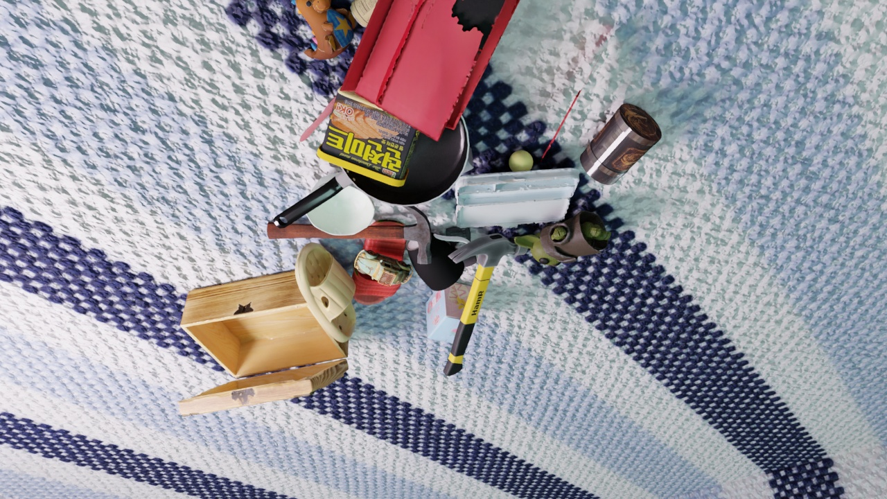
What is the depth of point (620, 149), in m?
0.985
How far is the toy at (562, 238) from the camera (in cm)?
117.9
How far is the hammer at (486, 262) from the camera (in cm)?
124.1
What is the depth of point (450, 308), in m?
1.306
